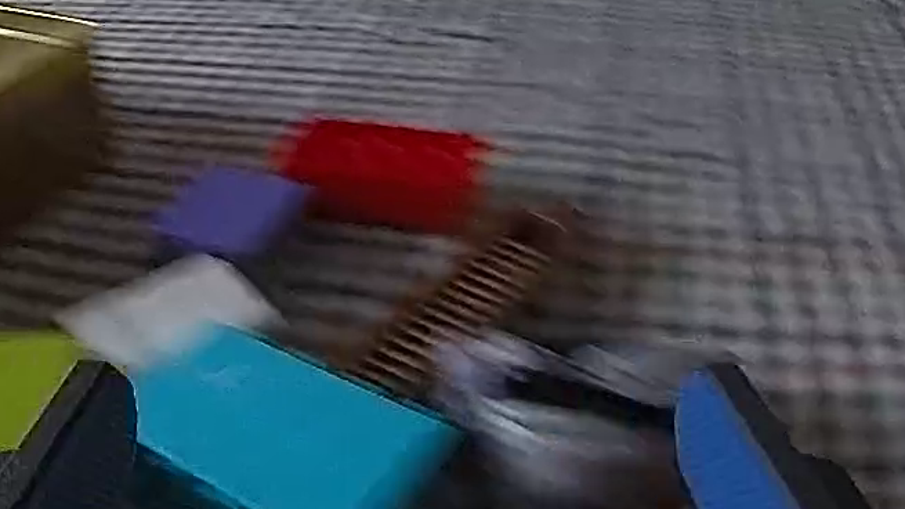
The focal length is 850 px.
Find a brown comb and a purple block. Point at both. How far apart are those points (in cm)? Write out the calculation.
Brown comb: pixel (477, 287), depth ≈ 23.3 cm
Purple block: pixel (235, 210), depth ≈ 25.2 cm
Gap in the image plane ≈ 7.4 cm
Depth gap = 25.2 - 23.3 = 1.9 cm
Total distance = sqrt(gap in the image plane^2 + depth gap^2) = sqrt(7.4^2 + 1.9^2) = 7.6 cm
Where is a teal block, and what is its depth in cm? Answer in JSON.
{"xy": [283, 466], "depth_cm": 15.6}
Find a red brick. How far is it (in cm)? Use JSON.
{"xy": [387, 169], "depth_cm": 26.9}
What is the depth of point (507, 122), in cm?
33.5
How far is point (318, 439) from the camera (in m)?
0.162
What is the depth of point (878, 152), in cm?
30.5
